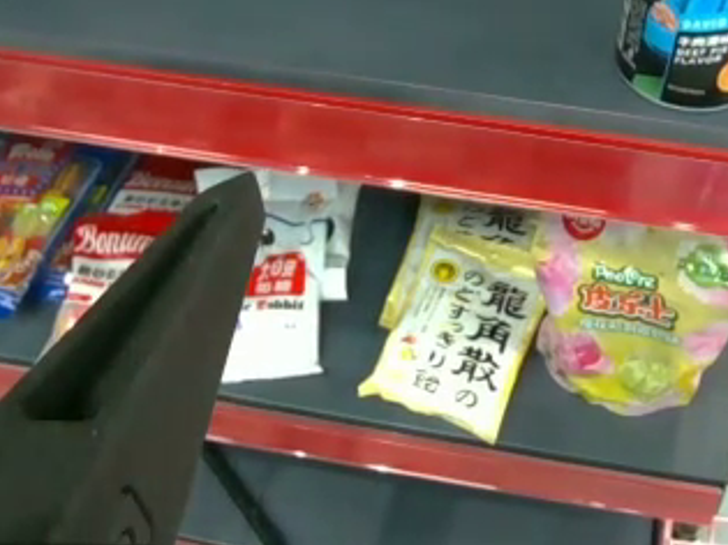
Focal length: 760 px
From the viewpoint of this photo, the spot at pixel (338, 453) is 0.727 meters away.
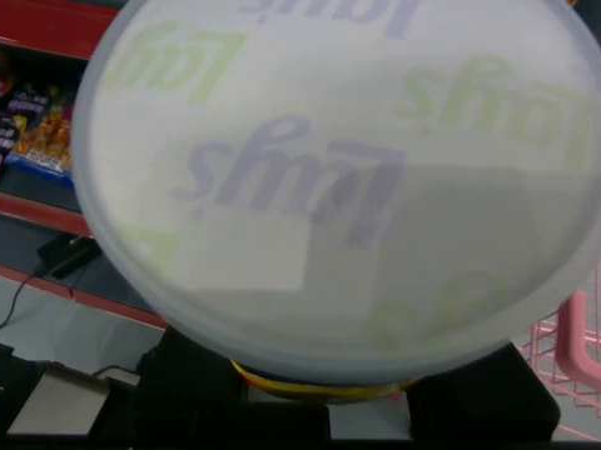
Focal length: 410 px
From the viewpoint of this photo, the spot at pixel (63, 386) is 0.262 meters away.
